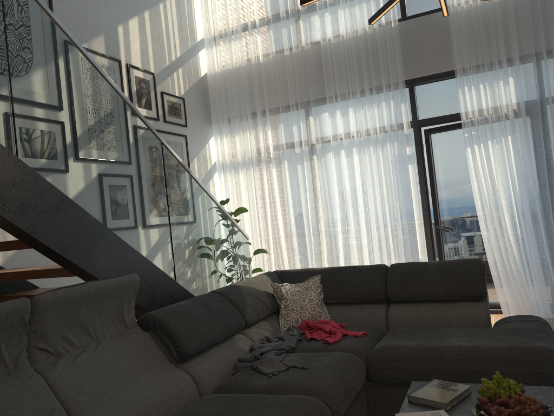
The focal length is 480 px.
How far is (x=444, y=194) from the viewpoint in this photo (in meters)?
5.20

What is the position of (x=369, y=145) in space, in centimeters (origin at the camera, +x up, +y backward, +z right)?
(67, -515, 99)

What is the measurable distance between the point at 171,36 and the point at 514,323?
174 inches

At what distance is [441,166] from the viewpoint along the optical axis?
17.1 ft

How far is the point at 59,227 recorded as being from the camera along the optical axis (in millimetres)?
2240

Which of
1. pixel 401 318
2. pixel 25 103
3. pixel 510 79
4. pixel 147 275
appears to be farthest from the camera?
pixel 510 79

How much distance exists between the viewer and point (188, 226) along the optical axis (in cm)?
326

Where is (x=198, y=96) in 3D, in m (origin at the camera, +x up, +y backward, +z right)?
(1.33, -5.73, -0.94)

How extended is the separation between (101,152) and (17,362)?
1.16m

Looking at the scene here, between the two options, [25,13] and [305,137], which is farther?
[305,137]

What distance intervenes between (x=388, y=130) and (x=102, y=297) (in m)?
3.56

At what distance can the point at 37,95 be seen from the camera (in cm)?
226

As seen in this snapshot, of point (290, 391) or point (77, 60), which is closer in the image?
point (290, 391)

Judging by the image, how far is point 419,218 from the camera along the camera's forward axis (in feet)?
15.9

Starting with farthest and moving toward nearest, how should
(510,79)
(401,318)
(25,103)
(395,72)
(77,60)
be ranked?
(395,72)
(510,79)
(401,318)
(77,60)
(25,103)

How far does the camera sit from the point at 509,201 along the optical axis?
445 centimetres

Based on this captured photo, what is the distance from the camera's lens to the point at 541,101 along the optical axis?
4472 millimetres

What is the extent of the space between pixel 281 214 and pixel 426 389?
3.50m

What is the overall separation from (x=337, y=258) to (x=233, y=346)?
270cm

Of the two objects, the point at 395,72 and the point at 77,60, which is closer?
the point at 77,60

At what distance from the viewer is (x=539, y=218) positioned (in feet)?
14.4

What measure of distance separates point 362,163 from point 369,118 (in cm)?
47

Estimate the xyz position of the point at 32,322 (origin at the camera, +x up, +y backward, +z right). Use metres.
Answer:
(-0.46, -1.92, -0.98)
